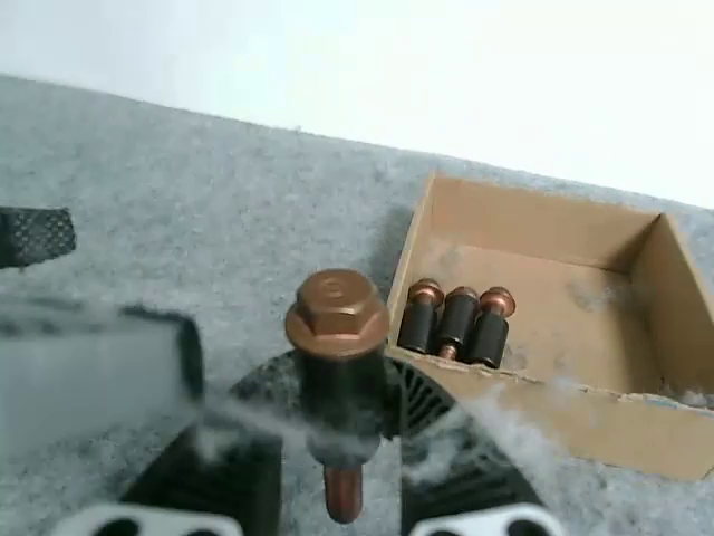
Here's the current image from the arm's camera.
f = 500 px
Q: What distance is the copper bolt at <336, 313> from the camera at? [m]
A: 0.095 meters
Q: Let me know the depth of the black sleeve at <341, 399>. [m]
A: 0.104 meters
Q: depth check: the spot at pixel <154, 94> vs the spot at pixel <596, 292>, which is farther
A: the spot at pixel <154, 94>
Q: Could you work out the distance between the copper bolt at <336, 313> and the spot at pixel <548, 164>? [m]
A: 0.426 meters
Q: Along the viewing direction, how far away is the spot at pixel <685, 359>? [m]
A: 0.254 meters
